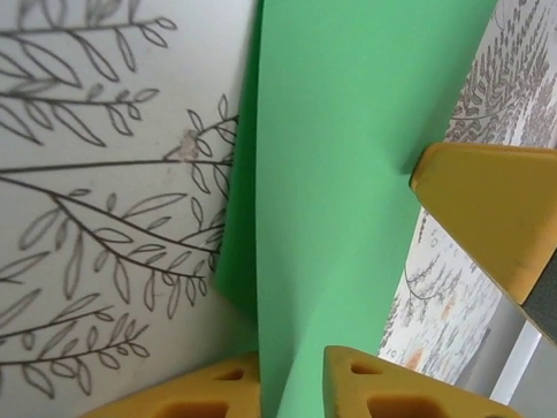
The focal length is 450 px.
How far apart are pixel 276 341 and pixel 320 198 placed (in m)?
0.030

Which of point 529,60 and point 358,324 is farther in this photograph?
point 529,60

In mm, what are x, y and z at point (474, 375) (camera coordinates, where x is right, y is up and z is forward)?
(311, -265, 710)

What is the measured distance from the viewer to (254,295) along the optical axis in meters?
0.091

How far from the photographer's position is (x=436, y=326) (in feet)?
0.908

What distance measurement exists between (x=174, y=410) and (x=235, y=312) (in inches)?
0.85

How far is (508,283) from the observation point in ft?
0.330

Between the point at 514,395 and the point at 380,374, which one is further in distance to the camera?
the point at 514,395

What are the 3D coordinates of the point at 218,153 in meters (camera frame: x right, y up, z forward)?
(-0.009, 0.008, 0.067)

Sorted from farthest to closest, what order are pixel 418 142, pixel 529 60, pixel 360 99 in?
pixel 529 60 > pixel 418 142 > pixel 360 99

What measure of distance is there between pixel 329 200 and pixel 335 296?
1.26 inches

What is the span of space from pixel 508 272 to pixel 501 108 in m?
0.115

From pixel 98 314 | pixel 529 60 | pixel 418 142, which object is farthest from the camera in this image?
pixel 529 60

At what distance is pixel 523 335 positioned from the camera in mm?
661

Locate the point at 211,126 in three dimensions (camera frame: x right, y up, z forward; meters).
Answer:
(-0.009, 0.012, 0.064)

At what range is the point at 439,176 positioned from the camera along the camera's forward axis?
118 millimetres

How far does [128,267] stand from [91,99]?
2.4 cm

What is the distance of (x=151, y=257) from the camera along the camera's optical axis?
6.5cm

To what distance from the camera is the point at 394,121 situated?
0.104m

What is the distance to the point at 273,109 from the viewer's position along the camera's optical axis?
0.071 m

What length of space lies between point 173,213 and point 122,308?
1.5 centimetres

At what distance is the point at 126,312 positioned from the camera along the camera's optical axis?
0.065 metres

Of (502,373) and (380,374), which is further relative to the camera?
(502,373)
